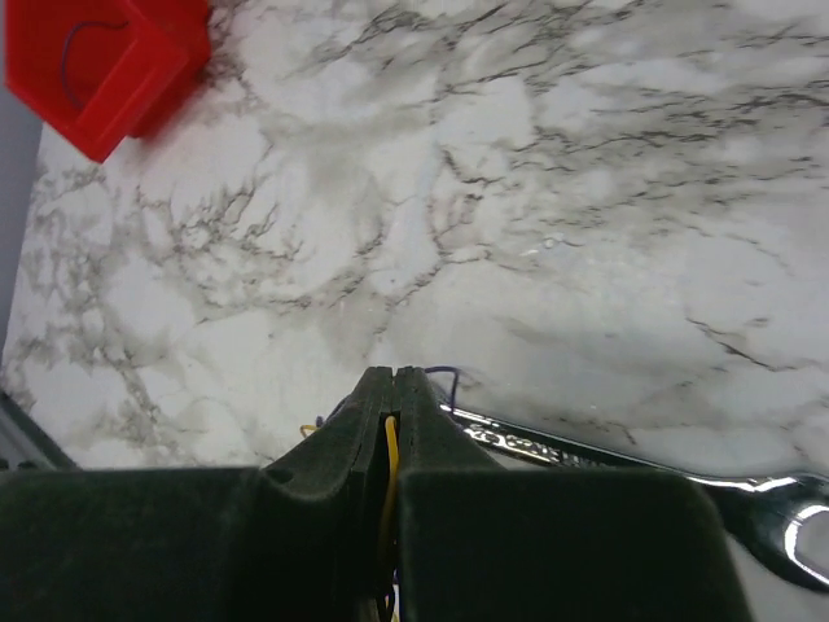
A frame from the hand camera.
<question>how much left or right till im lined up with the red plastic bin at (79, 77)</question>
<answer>left by 23.2 cm</answer>
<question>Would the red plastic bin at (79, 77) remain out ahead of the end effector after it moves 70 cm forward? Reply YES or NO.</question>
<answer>NO</answer>
